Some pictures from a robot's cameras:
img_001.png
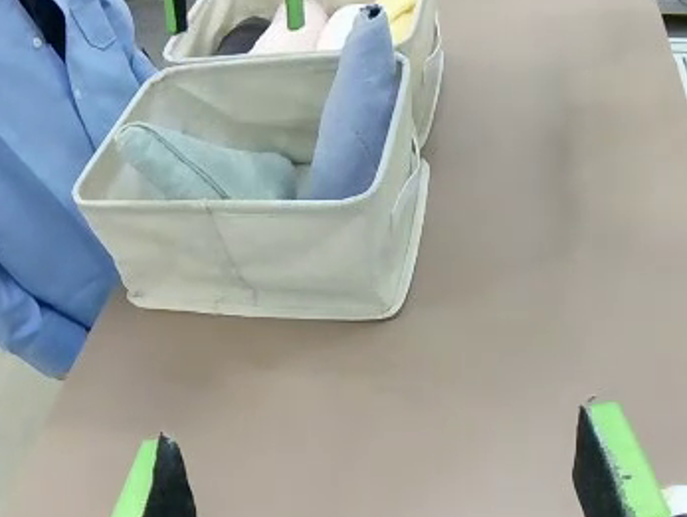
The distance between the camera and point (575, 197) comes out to sixty-nine centimetres.
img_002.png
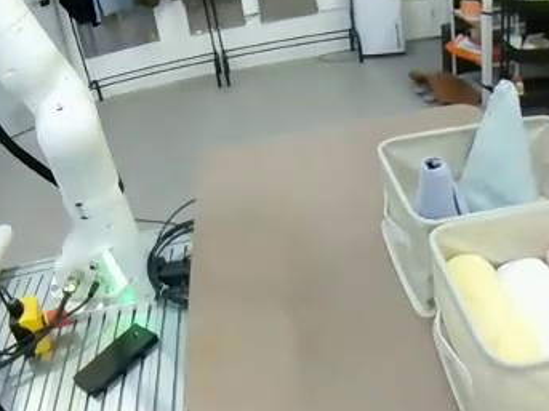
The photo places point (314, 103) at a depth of three hundred seventy-nine centimetres.
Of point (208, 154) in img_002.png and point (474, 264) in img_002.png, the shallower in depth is point (474, 264) in img_002.png.
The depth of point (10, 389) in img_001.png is one hundred eighty-five centimetres.
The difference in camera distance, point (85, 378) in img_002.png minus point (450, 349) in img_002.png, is thirty-four centimetres.
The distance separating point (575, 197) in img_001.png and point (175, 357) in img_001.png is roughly forty-two centimetres.
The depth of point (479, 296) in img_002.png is fifty-five centimetres.
